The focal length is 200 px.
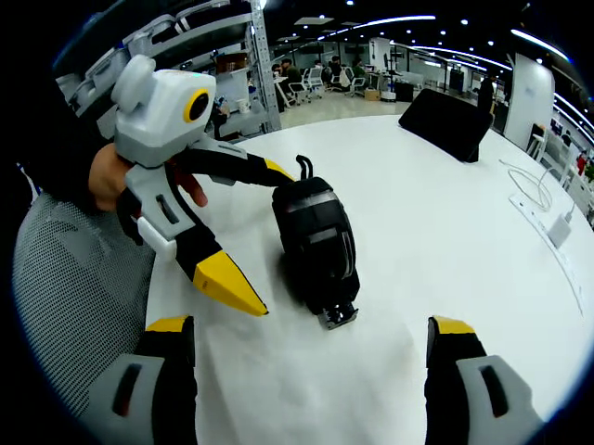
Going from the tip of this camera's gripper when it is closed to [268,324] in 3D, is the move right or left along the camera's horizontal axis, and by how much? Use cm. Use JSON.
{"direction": "left", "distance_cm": 3.4}

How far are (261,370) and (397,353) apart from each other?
0.106 m

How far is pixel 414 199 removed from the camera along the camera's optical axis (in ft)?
0.758

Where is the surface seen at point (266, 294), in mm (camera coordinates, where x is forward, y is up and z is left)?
(169, -60, 34)

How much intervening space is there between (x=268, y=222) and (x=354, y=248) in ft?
0.445

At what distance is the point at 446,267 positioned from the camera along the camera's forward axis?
0.158 m

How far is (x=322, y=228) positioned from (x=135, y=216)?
0.119 meters

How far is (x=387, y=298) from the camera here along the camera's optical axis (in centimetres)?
15.1

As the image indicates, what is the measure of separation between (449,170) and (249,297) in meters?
0.369

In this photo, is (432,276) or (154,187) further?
(432,276)

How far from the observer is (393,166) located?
0.292 m

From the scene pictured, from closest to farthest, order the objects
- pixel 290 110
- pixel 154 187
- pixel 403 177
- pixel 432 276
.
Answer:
pixel 154 187 < pixel 432 276 < pixel 403 177 < pixel 290 110

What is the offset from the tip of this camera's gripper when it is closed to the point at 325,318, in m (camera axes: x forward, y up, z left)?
(0.022, -0.012, -0.013)

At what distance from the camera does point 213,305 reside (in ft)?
0.538

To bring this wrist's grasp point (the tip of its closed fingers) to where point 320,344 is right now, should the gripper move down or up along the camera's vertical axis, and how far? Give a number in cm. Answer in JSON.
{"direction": "down", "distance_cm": 2.8}

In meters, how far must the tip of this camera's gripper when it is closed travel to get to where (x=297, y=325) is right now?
0.028

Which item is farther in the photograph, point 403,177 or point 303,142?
point 303,142

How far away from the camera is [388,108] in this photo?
3204 millimetres

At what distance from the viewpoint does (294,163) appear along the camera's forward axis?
327mm

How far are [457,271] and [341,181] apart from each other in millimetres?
194

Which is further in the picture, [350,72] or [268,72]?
[350,72]

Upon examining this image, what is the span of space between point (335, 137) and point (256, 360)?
41.5cm

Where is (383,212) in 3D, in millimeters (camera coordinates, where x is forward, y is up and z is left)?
(221, 18, -94)

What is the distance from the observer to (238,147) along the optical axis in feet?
0.650

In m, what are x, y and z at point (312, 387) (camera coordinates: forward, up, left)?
(0.109, -0.116, -0.006)

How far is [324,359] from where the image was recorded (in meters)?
0.124

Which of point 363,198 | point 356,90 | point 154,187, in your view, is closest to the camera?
point 154,187
